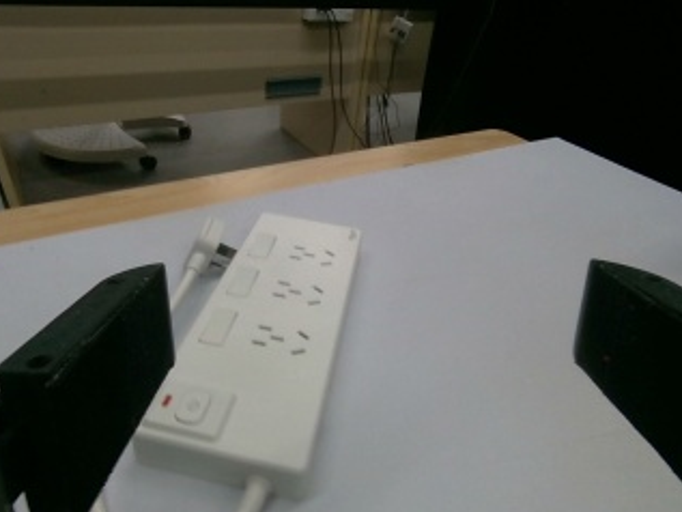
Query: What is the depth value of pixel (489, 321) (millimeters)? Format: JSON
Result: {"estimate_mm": 345}
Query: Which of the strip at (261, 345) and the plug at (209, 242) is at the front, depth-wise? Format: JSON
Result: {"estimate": "strip"}
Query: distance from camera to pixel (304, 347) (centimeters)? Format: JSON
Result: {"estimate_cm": 27.1}
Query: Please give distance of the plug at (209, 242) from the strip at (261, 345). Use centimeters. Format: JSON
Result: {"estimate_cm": 10.1}
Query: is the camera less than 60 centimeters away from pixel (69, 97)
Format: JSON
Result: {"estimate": false}
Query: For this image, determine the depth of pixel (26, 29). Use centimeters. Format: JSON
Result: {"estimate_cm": 109.2}
